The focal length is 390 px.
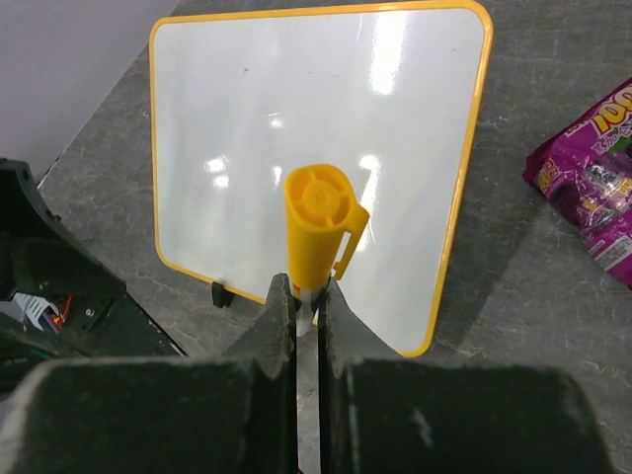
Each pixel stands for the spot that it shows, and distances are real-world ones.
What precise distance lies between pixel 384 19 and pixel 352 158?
10.6 centimetres

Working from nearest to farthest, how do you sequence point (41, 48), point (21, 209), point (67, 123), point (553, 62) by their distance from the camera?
1. point (21, 209)
2. point (553, 62)
3. point (41, 48)
4. point (67, 123)

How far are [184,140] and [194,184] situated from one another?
4.8 cm

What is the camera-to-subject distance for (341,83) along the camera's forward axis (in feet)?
1.025

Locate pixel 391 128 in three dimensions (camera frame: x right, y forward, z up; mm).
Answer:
(60, 299, 84)

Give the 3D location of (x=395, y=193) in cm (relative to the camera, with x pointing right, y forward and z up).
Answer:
(6.5, 31.0, 3.6)

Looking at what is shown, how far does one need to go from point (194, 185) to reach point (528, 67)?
1.286 feet

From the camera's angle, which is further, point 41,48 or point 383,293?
point 41,48

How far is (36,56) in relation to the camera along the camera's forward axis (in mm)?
665

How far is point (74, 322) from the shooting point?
1.727 ft

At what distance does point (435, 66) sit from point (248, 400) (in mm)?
283

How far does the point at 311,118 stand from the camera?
333mm

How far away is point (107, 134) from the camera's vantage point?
2.186 ft

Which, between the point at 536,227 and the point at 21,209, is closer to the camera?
the point at 21,209

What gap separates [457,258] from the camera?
37.9cm

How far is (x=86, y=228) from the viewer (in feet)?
1.964

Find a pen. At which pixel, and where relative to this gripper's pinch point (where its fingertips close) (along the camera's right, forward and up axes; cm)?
(316,227), offset (0.3, -7.2, 2.0)

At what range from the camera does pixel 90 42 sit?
0.717 meters
